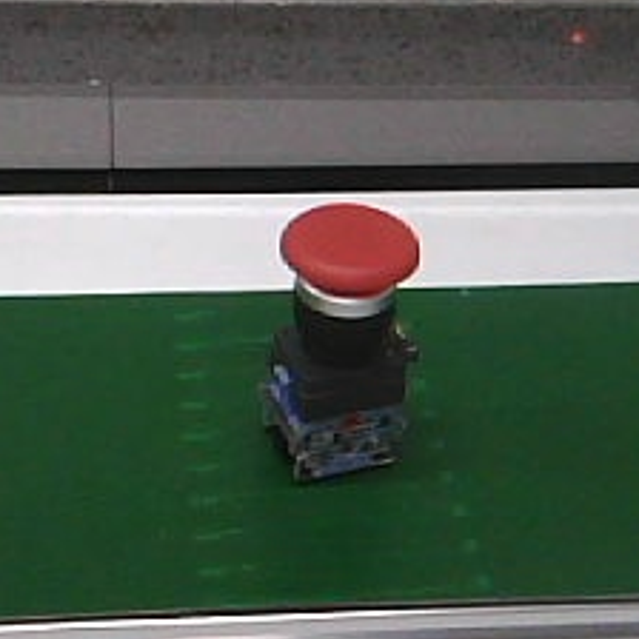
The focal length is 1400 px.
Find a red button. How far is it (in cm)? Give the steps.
Location: (355, 252)
Opposite edges: (280, 249), (417, 249)
Apparent span = 417 − 280 = 137 px
Real span ≈ 3.7 cm
Distance = focal length × real span ÷ apparent span = 1400 × 3.7 ÷ 137 = 37.8 cm
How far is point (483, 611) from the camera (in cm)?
38.0
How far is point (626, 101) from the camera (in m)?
0.648
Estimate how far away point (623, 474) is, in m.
0.419
